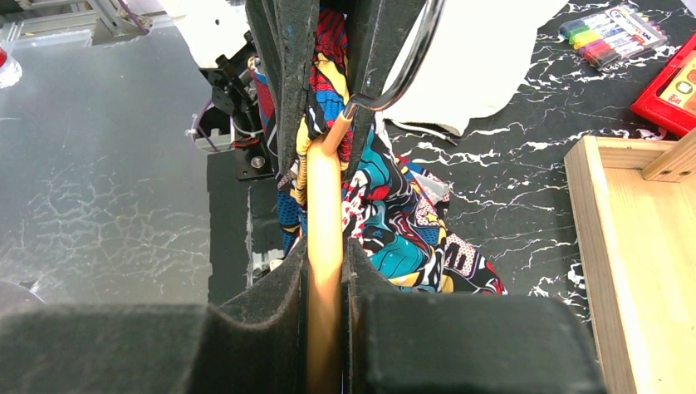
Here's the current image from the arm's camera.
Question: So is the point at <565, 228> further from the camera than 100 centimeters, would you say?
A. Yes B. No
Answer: B

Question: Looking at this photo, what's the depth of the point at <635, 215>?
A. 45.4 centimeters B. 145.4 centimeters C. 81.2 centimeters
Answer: A

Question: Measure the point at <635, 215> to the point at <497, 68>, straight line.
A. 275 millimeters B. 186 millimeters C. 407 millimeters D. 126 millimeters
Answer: A

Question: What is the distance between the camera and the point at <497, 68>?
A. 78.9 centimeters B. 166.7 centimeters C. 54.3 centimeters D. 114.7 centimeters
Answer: C

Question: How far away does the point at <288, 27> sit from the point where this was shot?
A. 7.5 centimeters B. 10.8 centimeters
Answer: B

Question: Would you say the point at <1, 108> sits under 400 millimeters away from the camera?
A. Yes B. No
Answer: B

